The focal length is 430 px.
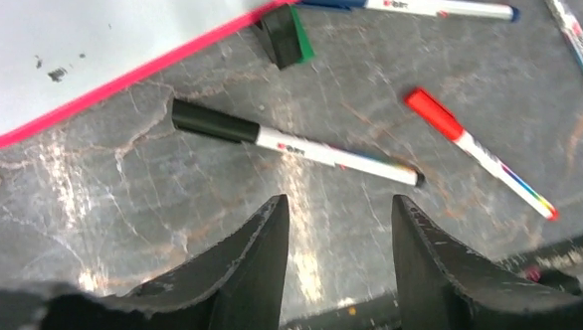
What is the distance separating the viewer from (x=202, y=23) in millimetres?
184

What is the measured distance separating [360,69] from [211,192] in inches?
4.02

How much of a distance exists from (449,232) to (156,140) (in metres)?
0.18

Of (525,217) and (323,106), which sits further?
(525,217)

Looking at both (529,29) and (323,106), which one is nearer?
(323,106)

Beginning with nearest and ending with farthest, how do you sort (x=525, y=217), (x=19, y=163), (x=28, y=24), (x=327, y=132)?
(x=28, y=24) → (x=19, y=163) → (x=327, y=132) → (x=525, y=217)

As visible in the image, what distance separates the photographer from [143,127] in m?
0.21

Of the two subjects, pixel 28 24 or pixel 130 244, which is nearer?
pixel 28 24

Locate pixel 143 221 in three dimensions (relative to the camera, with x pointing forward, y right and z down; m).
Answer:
(0.219, -0.070, 0.027)

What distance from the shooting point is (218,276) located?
86mm

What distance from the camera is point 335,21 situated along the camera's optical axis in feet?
0.73

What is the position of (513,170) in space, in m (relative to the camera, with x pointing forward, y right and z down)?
(0.268, 0.146, 0.004)

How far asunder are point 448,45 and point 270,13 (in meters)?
0.11

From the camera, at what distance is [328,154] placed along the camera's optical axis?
0.23 m

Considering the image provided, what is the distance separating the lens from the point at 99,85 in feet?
0.61

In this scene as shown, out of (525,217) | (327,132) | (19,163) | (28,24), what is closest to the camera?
(28,24)

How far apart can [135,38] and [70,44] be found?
0.02m

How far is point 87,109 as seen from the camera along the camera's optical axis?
205mm

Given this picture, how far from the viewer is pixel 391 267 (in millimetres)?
257

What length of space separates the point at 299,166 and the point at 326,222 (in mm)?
36

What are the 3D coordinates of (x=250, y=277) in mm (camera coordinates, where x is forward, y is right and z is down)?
(87, -8, 22)

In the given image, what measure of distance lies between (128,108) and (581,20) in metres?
0.28

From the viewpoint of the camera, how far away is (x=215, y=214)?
0.23 metres
